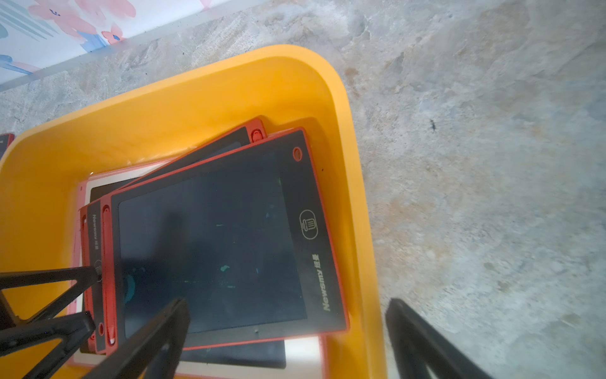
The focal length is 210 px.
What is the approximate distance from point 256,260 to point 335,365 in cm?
9.0

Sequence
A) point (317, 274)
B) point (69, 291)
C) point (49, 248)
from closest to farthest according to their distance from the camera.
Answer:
1. point (317, 274)
2. point (69, 291)
3. point (49, 248)

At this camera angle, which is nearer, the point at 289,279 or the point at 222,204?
the point at 289,279

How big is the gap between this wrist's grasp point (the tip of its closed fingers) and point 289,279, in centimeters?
5.2

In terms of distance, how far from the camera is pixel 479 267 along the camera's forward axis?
14.3cm

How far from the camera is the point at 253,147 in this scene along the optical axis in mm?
165

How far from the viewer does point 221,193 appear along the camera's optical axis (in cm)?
16.9

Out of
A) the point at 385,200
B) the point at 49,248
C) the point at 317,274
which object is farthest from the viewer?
the point at 49,248

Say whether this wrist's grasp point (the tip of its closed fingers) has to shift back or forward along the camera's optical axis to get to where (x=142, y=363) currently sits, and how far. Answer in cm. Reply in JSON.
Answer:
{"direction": "back", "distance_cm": 2.9}

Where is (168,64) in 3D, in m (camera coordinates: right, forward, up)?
(-0.150, 0.260, 0.142)

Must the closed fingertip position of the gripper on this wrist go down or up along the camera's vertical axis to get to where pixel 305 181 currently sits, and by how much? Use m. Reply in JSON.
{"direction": "up", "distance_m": 0.056}

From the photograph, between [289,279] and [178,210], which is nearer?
[289,279]

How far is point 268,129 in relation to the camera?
186 mm

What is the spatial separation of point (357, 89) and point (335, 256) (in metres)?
0.13

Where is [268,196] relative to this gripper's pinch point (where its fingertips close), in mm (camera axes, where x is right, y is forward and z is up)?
(-18, 61, 46)

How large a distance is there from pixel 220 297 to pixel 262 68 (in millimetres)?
157

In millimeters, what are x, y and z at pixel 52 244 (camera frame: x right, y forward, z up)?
(-260, 231, -56)

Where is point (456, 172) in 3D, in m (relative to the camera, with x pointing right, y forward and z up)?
(0.121, 0.155, 0.011)

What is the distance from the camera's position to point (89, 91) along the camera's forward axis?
0.30m

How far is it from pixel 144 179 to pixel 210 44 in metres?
0.17

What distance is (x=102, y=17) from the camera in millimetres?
274

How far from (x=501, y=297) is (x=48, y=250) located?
0.41m

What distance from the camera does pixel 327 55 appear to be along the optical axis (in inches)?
7.85

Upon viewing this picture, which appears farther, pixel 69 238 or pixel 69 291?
pixel 69 238

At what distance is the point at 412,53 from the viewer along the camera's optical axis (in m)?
0.18

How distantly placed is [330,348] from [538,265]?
14.5 cm

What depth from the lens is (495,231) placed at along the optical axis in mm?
144
